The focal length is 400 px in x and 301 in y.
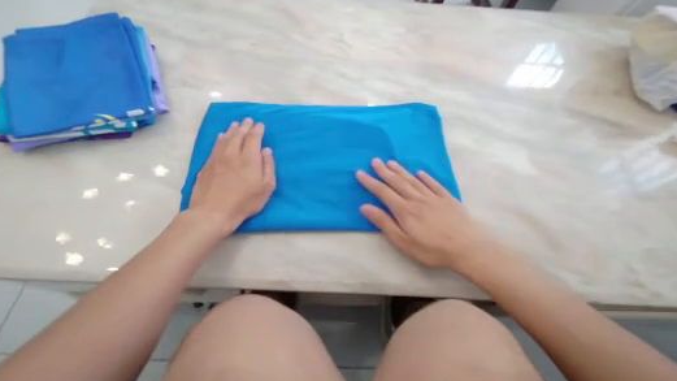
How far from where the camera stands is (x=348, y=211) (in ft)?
1.595

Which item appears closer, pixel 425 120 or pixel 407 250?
pixel 407 250

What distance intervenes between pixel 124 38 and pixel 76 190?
0.276 meters

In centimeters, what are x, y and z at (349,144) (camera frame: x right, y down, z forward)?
(1.4, -8.2, 53.1)

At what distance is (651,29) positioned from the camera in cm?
58.2

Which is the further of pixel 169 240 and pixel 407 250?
pixel 407 250

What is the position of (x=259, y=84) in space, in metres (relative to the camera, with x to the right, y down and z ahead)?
(-0.123, -0.217, 0.601)

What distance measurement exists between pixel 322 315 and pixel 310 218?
0.423 meters

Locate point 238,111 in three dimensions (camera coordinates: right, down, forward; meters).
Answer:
(-0.139, -0.144, 0.542)

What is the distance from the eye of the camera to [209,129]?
21.19 inches

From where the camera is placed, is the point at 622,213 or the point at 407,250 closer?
the point at 407,250

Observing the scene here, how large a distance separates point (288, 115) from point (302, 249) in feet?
0.780

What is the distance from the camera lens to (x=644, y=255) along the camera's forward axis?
0.495 metres

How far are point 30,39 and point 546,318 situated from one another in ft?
2.319

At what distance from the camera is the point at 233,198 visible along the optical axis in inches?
17.25

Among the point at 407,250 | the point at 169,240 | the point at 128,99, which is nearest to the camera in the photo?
the point at 169,240

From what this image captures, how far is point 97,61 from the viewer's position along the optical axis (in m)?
0.500

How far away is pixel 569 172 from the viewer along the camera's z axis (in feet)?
1.772

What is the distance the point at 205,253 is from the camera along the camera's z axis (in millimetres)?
400

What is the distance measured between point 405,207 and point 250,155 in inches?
7.69

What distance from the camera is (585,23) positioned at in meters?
0.718

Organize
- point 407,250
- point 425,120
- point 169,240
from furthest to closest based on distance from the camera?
point 425,120 > point 407,250 > point 169,240

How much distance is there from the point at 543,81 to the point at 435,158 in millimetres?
279
